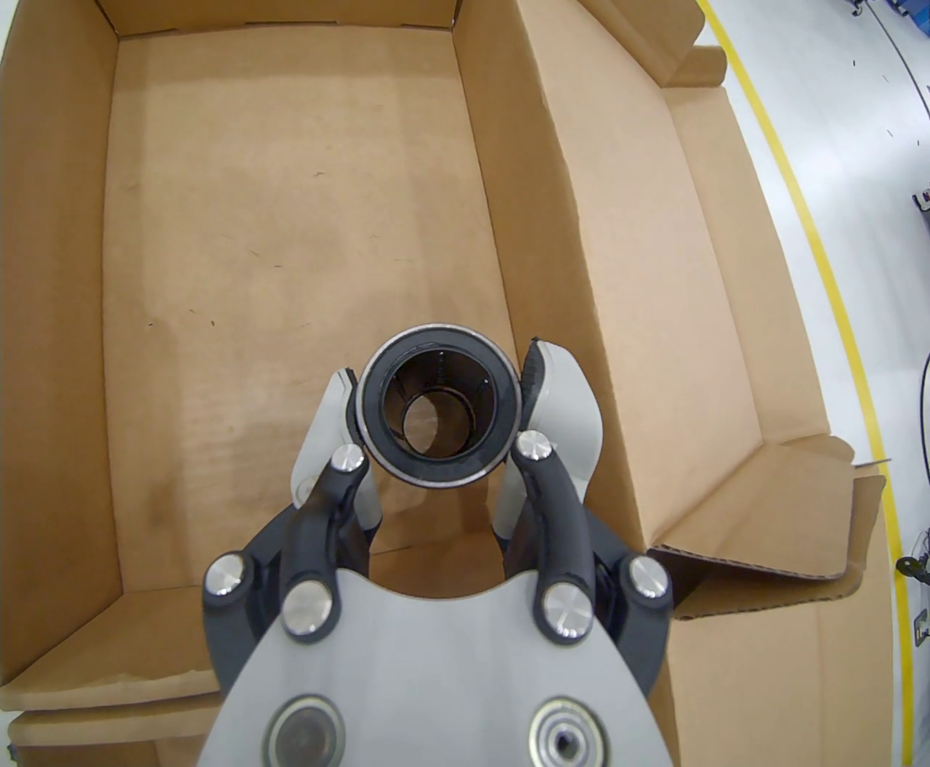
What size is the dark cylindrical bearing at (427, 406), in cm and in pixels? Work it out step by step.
Actual size ≈ 5.0 cm
Edge pixels: (356, 406), (521, 406)
Size in the image = 521 - 356 = 165 px
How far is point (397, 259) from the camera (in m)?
0.190
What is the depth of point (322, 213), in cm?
18.6
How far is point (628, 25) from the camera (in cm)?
22.6
